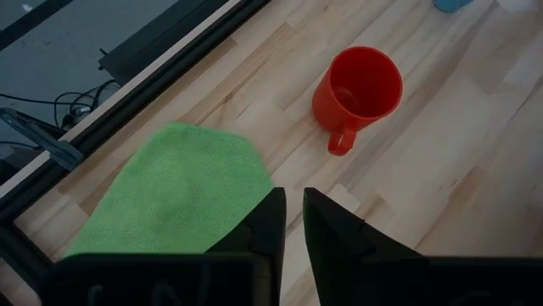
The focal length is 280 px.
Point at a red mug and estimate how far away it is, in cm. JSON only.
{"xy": [357, 96], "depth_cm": 37.8}
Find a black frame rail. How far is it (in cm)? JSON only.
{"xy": [23, 255], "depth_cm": 29.7}
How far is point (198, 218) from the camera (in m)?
0.326
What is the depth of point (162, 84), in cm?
35.6
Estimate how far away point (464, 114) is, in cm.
41.4
